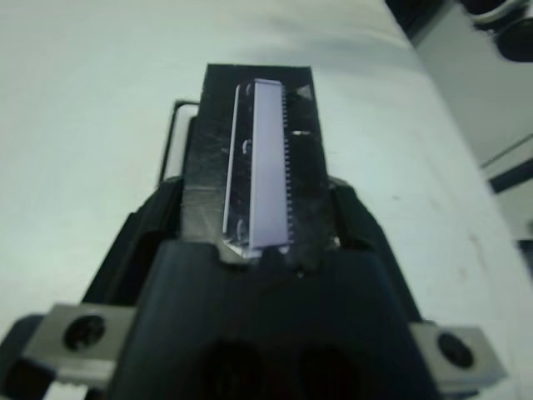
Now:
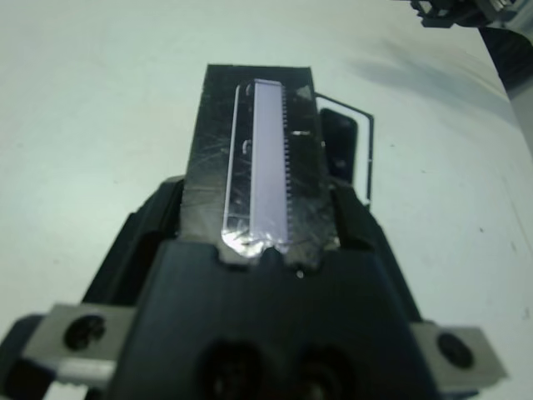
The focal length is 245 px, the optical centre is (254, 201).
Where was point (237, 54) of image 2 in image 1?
[102, 70]
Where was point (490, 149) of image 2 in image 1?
[406, 103]
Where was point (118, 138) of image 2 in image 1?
out of view
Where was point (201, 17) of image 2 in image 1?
[52, 37]
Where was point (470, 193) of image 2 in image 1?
[394, 158]
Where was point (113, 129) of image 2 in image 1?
out of view
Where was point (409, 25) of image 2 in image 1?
out of view
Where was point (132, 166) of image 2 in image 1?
out of view
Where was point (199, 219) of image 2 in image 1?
moved
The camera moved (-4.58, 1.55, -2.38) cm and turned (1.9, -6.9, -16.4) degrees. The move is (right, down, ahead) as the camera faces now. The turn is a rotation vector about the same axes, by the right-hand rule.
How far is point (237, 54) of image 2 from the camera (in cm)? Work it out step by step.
Same point in image 1: (102, 70)
Lens distortion: small
Without the rotation = (102, 70) rotated by (-1.9, 6.9, 16.4) degrees = (180, 56)
Disparity in x = 180 - 237 = -57 px
Pixels from centre = 180 - 254 = -74 px
Depth = (focal length * move right - pixels from centre * move ahead) / disparity = (245 * (-4.58) - (-74) * (-2.38)) / (-57) = (-1122.1 - 176.12) / (-57) = -1298.22 / (-57) = 22.8 cm
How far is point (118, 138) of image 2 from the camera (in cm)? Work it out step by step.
Same point in image 1: out of view, so can't triangulate
Depth ~ 15.3 cm
